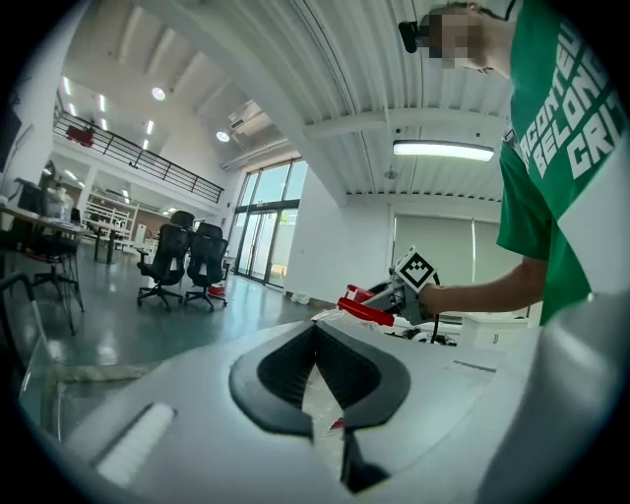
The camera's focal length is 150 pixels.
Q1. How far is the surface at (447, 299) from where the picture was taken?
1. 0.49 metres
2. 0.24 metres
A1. 2

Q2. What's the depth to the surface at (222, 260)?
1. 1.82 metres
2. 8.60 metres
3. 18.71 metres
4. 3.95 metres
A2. 1

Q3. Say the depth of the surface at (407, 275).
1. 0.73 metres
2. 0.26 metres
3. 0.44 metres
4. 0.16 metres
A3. 2

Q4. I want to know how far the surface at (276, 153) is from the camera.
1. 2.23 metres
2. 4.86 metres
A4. 2

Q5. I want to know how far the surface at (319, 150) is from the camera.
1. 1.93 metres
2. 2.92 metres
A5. 1

